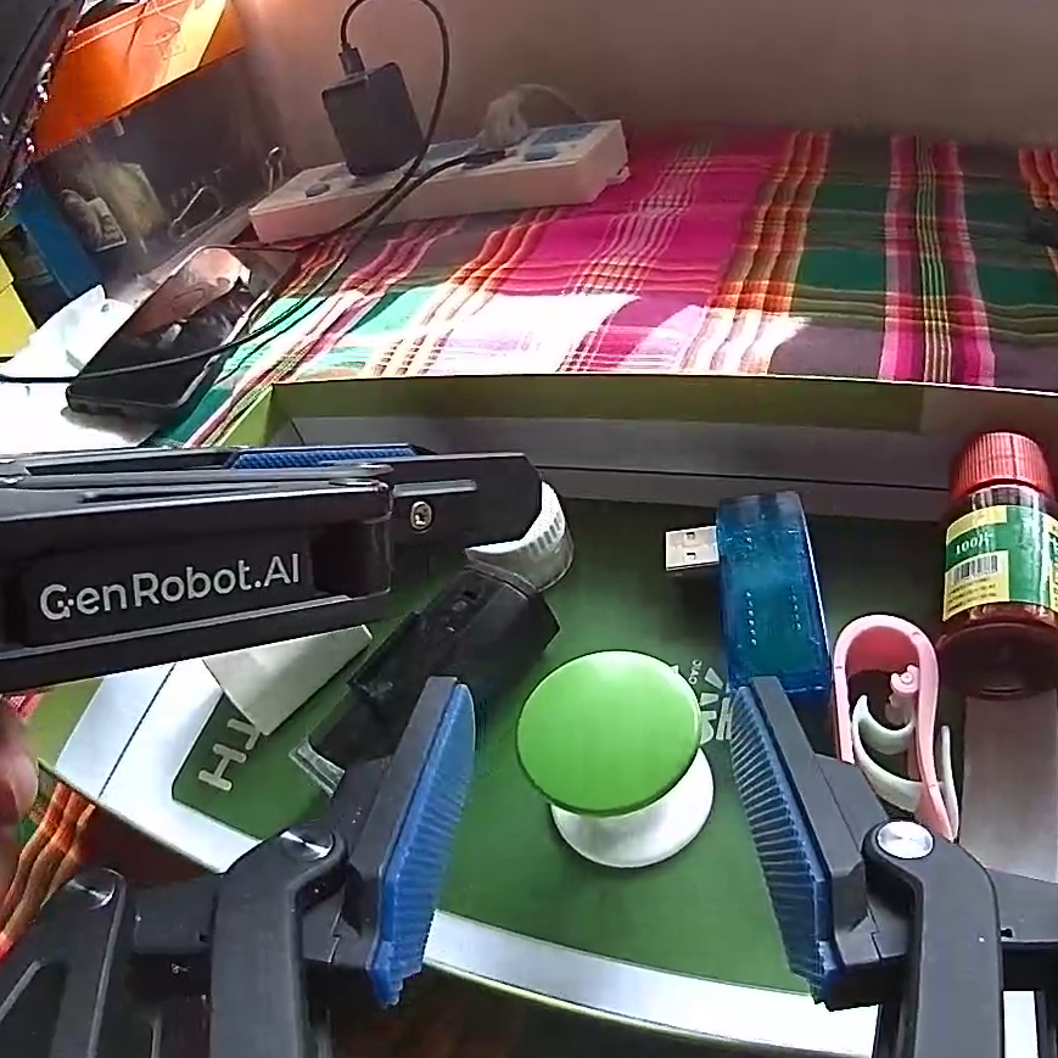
Input: To put a marker next to the pink clip at pixel column 880, row 642 on the side farthest from the green knob at pixel column 610, row 729, should it go on the left or right of the pink clip at pixel column 880, row 642 in the photo?
A. left B. right
Output: B
Input: Which object has less sideways clearance from the picture's left border, the pink clip at pixel column 880, row 642 or the green knob at pixel column 610, row 729?
A. the green knob B. the pink clip
Output: A
